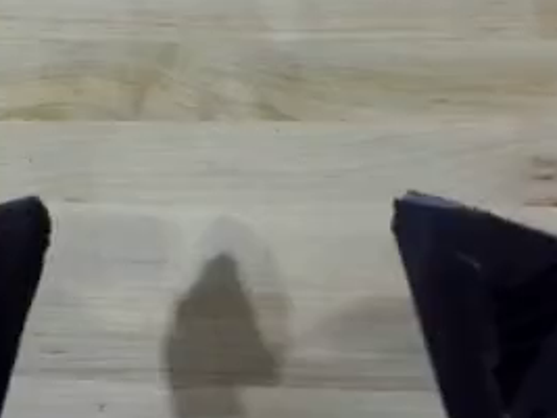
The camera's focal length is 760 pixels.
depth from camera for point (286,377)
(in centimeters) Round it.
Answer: Along the camera's viewing axis, point (286,377) is 38cm out.
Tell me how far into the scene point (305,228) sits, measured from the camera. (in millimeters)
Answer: Along the camera's viewing axis, point (305,228) is 395mm out.
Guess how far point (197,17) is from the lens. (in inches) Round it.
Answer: Point (197,17) sits 17in from the camera.
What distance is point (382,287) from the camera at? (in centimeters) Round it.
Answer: The camera is separated from point (382,287) by 39cm.
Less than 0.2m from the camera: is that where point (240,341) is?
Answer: No.
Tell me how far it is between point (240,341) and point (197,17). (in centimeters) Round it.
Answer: Going straight from point (240,341) to point (197,17) covers 18cm.
